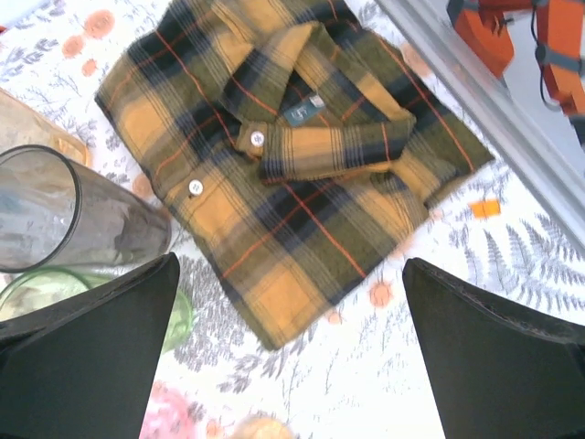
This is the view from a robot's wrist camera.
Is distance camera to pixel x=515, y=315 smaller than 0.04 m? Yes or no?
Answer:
no
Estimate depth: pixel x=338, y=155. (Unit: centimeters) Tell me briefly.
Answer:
The range from the camera to pixel x=338, y=155 is 31.5 cm.
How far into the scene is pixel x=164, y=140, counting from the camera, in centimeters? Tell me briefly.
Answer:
In this image, the depth of pixel x=164, y=140 is roughly 33.0 cm.
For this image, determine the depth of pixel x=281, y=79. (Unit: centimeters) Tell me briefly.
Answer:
Pixel x=281, y=79 lies at roughly 31.4 cm from the camera.
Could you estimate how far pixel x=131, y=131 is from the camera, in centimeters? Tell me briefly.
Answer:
Pixel x=131, y=131 is at a depth of 34.6 cm.
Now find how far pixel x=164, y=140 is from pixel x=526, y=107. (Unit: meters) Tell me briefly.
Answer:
The estimated distance from pixel x=164, y=140 to pixel x=526, y=107 is 0.340 m.
